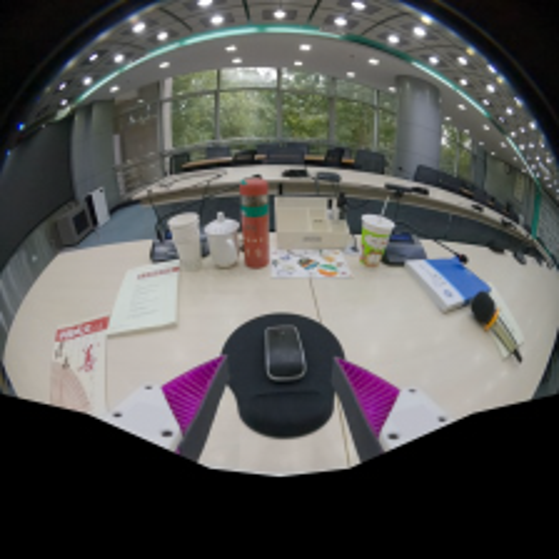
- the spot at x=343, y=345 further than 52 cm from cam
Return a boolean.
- False
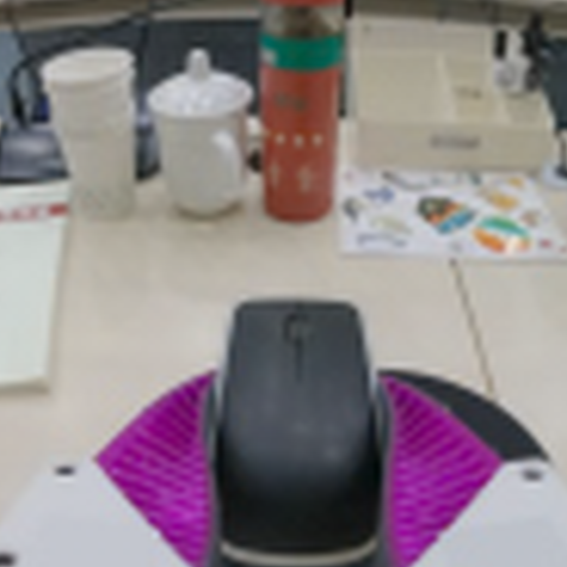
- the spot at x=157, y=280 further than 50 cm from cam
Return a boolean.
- False
